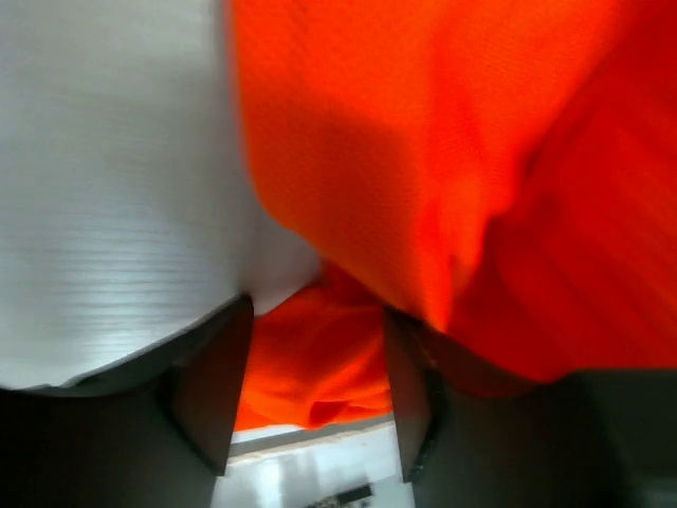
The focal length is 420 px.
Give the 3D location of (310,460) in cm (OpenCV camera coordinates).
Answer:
(-2.0, 20.2, 41.1)

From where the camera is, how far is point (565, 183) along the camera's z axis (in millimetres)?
120

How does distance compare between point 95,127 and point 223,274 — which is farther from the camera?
point 223,274

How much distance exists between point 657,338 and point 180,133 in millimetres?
127

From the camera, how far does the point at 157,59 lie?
7.4 centimetres

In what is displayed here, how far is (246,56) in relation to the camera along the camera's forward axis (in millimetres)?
76

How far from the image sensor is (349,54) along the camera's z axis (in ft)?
0.257

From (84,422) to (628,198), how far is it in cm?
12.8

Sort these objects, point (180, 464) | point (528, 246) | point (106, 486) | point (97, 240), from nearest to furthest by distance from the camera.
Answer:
point (106, 486) → point (180, 464) → point (97, 240) → point (528, 246)

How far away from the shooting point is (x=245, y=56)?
0.076m

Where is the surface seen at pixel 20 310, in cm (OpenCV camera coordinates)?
(-8.8, 1.5, 11.7)

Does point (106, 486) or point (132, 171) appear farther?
point (132, 171)

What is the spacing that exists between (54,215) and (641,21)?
0.141 meters

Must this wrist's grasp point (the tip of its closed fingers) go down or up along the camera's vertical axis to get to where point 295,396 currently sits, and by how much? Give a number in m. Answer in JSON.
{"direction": "down", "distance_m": 0.033}

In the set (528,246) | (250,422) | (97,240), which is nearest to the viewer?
(97,240)

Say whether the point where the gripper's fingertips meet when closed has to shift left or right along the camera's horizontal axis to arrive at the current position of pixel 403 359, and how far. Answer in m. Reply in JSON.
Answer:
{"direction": "right", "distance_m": 0.024}

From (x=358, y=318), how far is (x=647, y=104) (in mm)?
99

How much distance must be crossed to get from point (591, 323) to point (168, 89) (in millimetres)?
124

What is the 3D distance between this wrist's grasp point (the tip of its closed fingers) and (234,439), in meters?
0.201

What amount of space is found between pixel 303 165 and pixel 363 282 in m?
0.040

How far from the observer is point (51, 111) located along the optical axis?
0.248 feet

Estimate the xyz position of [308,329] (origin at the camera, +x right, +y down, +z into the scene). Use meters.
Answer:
(-0.008, 0.025, 0.146)

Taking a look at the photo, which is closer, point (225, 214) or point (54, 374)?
point (225, 214)

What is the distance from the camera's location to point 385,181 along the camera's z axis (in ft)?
0.320

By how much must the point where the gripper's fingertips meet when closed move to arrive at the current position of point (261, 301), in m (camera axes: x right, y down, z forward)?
(-0.020, -0.001, 0.001)

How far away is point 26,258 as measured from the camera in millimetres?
102

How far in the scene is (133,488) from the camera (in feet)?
0.230
